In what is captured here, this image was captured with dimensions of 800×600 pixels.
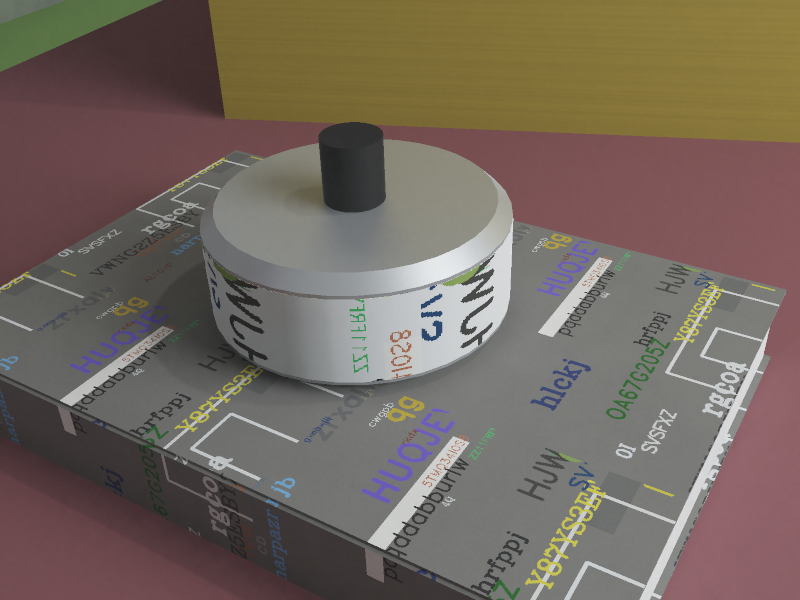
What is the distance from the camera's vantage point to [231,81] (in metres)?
0.45

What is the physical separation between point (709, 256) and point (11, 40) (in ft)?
10.94

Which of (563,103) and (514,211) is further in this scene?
(563,103)

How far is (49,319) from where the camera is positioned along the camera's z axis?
10.64 inches

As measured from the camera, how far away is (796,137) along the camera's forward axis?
1.356ft

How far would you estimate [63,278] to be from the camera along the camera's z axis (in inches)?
11.37

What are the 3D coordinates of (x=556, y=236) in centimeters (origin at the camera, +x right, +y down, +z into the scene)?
(5.1, -2.1, 30.1)

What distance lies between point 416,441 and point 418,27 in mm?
248

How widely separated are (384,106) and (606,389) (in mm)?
240

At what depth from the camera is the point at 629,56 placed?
1.332 ft

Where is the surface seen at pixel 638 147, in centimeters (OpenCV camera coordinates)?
(10.6, -6.8, 41.5)

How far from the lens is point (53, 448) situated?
253 mm

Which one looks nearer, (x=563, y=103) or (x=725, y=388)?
(x=725, y=388)

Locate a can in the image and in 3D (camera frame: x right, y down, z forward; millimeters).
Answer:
(359, 268), at (-10, -8, 222)

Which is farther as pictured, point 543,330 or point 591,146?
point 591,146

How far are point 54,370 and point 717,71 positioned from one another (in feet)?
0.99

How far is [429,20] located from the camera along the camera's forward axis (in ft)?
1.35

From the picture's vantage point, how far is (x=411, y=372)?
235 mm
